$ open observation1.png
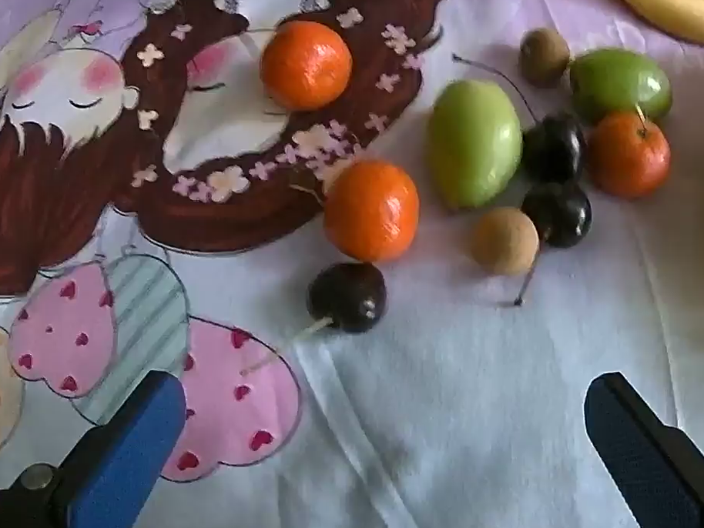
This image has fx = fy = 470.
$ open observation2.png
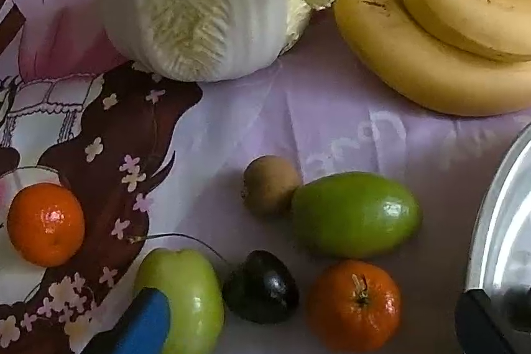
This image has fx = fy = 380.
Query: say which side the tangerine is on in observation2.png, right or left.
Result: Left.
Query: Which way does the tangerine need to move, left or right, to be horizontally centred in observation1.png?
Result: Left.
